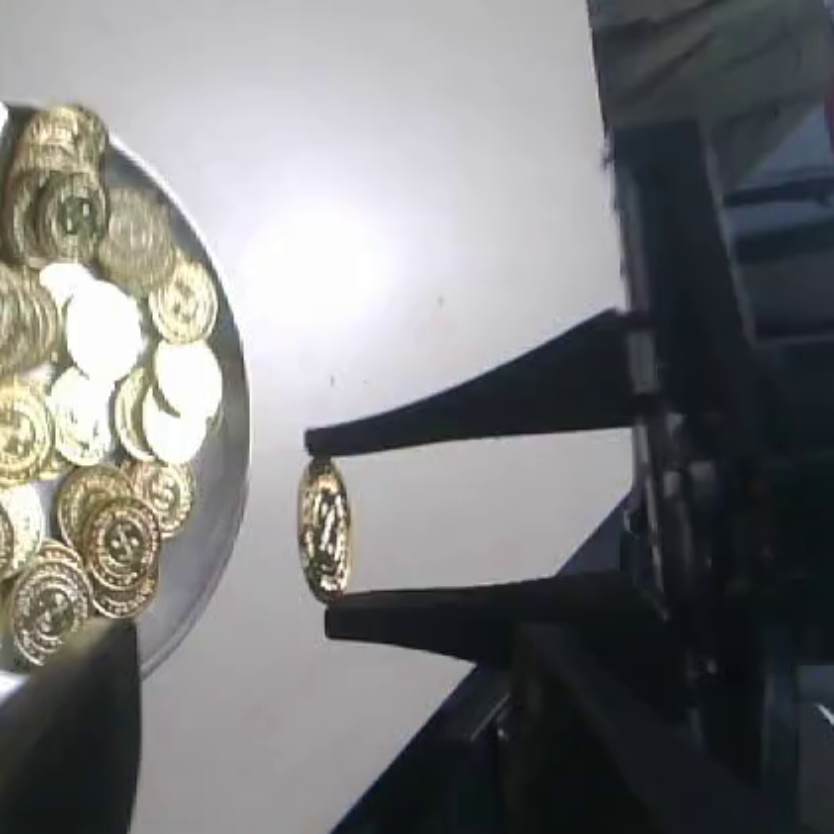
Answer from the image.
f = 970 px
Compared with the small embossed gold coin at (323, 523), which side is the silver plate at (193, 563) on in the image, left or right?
left
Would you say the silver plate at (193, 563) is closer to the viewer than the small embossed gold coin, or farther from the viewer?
farther
